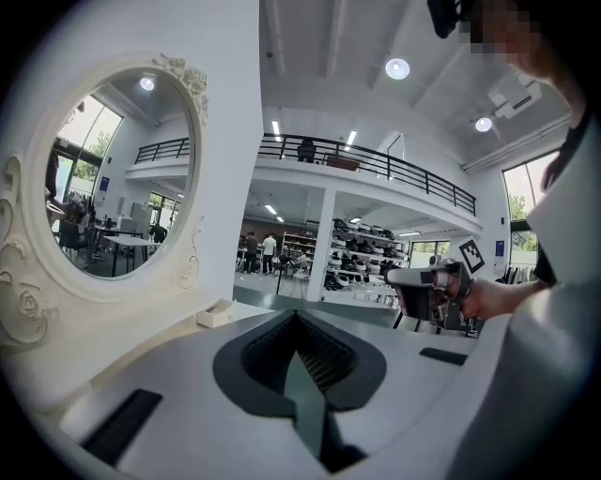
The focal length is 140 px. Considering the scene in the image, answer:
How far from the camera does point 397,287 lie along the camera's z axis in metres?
0.208

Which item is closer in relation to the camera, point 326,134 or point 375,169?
point 375,169

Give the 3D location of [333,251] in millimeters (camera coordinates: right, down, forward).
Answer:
(749, 264, 2929)

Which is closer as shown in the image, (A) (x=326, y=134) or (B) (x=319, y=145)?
(B) (x=319, y=145)

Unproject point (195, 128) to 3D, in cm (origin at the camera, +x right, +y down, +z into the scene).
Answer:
(-36.4, -39.4, 36.1)

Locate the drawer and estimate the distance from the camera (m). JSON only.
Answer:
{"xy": [215, 315], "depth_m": 0.411}

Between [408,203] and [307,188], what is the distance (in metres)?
2.413

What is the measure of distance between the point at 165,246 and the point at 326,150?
364.5 centimetres

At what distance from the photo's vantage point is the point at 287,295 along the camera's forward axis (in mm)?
3009

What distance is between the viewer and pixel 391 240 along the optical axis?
111.09 inches

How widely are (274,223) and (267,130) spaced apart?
354.8 centimetres

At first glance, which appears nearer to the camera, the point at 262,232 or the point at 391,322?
the point at 391,322

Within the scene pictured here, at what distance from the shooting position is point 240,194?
3.008 ft

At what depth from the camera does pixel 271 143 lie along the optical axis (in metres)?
3.029

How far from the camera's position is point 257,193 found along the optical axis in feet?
12.780

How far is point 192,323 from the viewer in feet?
1.282

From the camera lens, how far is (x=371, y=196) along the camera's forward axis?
278.2 cm

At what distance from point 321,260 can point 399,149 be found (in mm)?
4073
